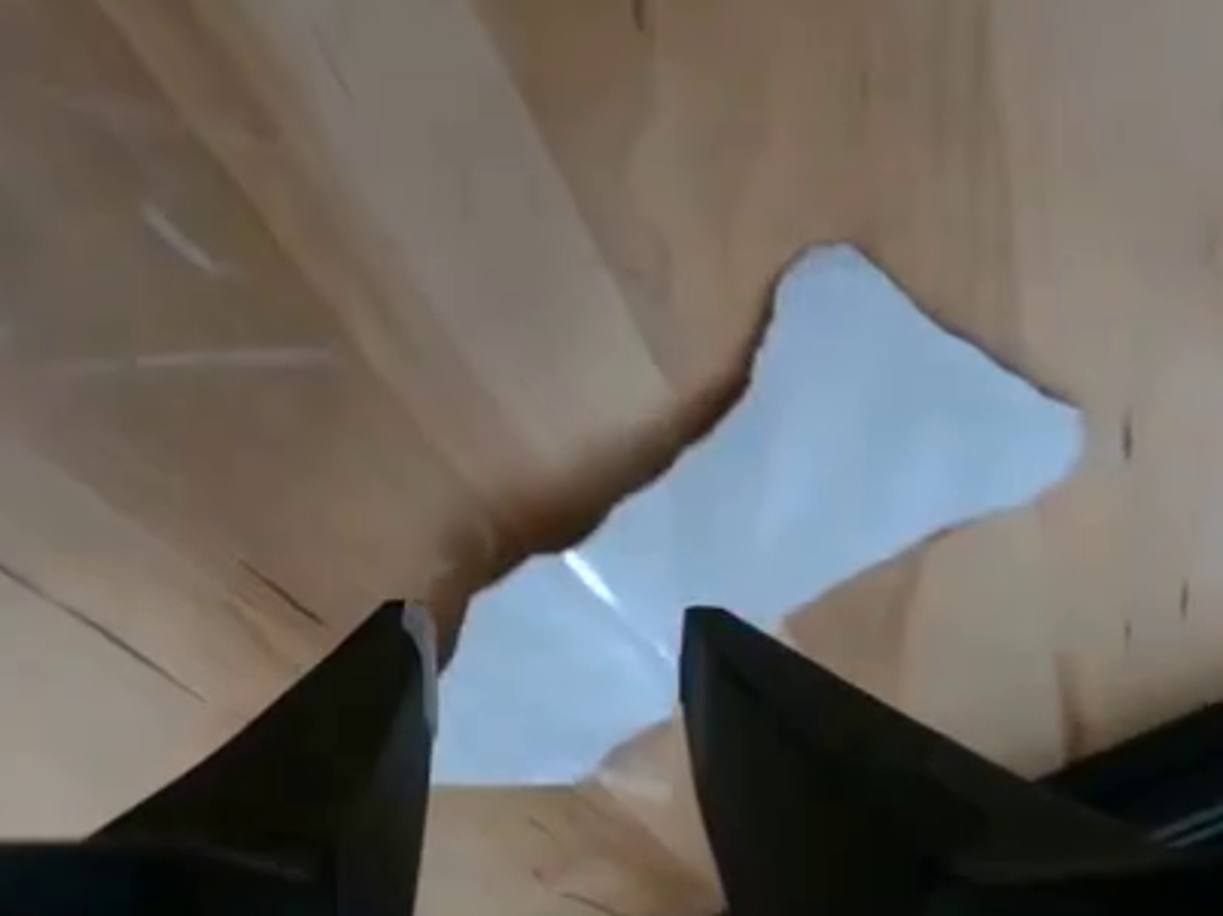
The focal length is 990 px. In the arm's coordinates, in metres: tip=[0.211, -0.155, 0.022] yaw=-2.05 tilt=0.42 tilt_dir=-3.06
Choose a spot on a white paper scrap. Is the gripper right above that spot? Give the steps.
White paper scrap: pixel (886, 439)
Where the gripper would land: (514, 498)
Gap right in the image ≈ 0.053 m
Gap up in the image ≈ 0.002 m
Image right, in the arm's axes = (cos(yaw), sin(yaw)) = (cos(-2.05), sin(-2.05)) = (-0.461, -0.887)
Image up, in the arm's axes = (-sin(yaw), cos(yaw)) = (0.887, -0.461)
Move = gap right * image right + gap up * image up = 0.053 * (-0.461, -0.887) + 0.002 * (0.887, -0.461) = (-0.023, -0.048) m
Goal = tip + move = (0.211, -0.155) + (-0.023, -0.048) = (0.188, -0.203) m
Distance to move = sqrt((-0.023)^2 + (-0.048)^2) = 0.053 m
Lined up (within 0.02 m)? 0.053 >= 0.02, so no
